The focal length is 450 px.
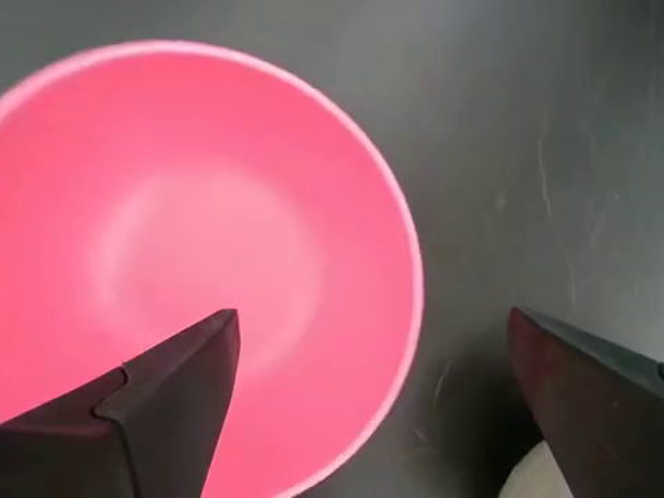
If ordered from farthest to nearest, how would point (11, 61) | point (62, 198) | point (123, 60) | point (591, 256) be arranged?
1. point (591, 256)
2. point (11, 61)
3. point (62, 198)
4. point (123, 60)

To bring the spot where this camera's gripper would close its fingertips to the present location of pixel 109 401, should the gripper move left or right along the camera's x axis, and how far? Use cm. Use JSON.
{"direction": "left", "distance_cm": 4.2}

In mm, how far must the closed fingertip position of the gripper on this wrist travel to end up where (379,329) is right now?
57

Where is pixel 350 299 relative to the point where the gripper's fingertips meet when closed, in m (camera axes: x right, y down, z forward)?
(-0.003, 0.001, 0.078)

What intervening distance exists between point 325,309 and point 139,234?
0.288 feet

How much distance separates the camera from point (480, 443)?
0.772ft

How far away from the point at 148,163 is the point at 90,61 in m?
0.054

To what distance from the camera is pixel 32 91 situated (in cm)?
13.2

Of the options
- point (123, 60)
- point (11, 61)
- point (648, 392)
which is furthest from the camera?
point (11, 61)

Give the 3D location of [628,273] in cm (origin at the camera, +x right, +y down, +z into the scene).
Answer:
(15.4, 1.3, 22.9)

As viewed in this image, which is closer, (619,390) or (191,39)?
(619,390)

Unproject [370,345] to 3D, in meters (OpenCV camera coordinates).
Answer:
(0.014, 0.036, 0.168)

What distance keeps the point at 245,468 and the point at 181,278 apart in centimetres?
8.8

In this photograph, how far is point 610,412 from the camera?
0.072 meters

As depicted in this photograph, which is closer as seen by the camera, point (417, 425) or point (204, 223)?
point (204, 223)

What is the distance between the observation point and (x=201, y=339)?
8.6 centimetres

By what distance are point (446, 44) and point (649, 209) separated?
134mm

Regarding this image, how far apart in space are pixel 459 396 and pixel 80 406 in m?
0.205

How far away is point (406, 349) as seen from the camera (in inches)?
5.84

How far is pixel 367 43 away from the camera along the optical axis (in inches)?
8.17

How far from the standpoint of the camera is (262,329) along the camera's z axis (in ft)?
0.697

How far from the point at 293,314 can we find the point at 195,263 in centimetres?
5.1

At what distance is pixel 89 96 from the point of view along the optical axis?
145 millimetres

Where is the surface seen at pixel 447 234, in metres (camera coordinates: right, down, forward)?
(0.057, -0.007, 0.221)

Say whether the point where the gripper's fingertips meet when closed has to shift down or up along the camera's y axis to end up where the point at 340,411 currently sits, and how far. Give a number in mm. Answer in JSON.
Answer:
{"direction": "down", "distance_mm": 39}

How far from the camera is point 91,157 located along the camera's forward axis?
164 mm

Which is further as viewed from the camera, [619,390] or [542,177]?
[542,177]
